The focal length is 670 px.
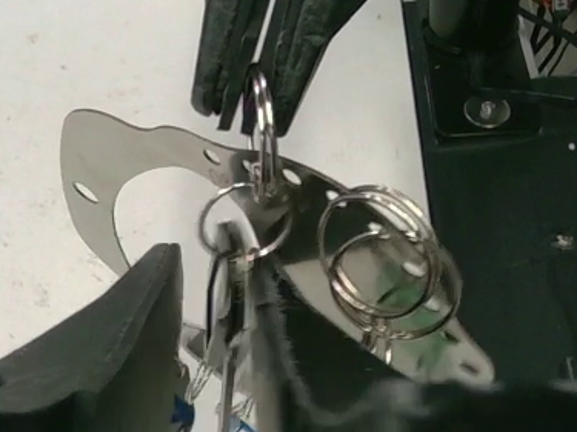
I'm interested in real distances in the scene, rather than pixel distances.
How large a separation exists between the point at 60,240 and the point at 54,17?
0.238 metres

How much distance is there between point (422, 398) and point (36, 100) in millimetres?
547

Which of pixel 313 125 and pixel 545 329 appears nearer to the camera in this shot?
pixel 545 329

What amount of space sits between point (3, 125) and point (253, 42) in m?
0.464

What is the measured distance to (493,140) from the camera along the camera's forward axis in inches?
18.06

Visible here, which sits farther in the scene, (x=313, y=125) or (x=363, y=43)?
(x=363, y=43)

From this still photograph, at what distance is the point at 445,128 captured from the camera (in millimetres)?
462

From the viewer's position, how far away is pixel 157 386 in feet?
0.317

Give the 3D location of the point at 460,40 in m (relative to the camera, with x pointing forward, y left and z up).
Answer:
(0.480, -0.122, 0.125)

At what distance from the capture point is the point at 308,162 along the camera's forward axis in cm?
46.8

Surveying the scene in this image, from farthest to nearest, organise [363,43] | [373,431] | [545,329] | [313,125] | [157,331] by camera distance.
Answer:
[363,43], [313,125], [545,329], [157,331], [373,431]

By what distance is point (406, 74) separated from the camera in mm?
501

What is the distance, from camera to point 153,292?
0.361ft

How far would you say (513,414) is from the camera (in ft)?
0.111

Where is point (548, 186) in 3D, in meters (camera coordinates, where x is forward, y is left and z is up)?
(0.436, -0.164, 0.019)

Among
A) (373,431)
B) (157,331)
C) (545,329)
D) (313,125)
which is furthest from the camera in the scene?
(313,125)

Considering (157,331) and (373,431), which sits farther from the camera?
(157,331)

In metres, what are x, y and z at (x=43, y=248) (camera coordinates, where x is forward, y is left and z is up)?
(0.451, 0.170, -0.022)

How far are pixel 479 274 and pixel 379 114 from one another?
14.0 centimetres

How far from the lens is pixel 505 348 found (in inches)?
15.18

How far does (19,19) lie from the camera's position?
58.2 centimetres

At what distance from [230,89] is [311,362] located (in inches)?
2.00
